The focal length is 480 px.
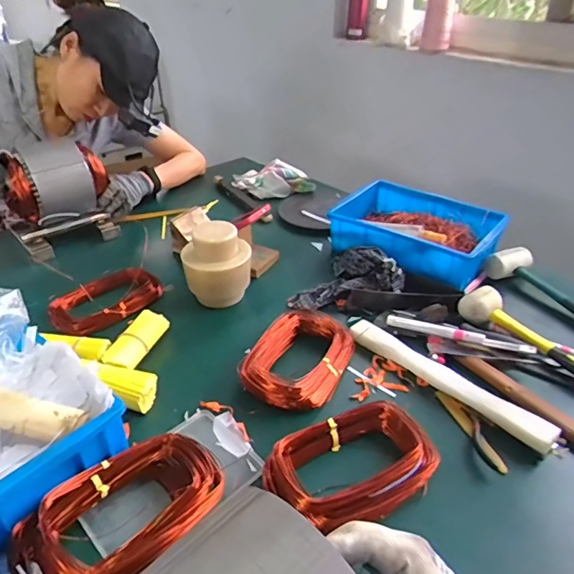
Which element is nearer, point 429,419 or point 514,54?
point 429,419

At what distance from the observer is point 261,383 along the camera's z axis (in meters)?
0.621

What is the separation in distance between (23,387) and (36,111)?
30.00 inches

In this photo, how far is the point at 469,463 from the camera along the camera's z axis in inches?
22.24

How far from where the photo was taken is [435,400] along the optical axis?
64.9 centimetres

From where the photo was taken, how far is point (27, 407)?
1.656 ft

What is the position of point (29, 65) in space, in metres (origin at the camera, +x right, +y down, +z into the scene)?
(-0.561, -0.483, 1.050)

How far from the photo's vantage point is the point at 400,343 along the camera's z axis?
2.295 ft

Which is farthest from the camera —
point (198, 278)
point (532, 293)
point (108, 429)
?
point (532, 293)

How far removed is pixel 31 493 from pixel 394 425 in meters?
0.401

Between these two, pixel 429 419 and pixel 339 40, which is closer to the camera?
pixel 429 419

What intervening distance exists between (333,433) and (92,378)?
0.287 m

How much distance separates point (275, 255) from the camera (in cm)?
93.3

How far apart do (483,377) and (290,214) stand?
57.8 centimetres

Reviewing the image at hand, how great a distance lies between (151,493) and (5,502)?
140 mm

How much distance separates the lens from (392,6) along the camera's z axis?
1.480 meters

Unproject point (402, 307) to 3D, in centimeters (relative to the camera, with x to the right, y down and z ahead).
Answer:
(19.0, 3.3, 78.8)

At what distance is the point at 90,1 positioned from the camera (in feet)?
3.391

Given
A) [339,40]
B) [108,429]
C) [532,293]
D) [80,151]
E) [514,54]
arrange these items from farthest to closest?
[339,40] → [514,54] → [80,151] → [532,293] → [108,429]

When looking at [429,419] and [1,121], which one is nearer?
[429,419]

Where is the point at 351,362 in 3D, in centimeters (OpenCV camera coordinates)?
(9.7, 11.3, 71.6)

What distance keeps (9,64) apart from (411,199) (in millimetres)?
904

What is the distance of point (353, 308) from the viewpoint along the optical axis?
0.807 meters
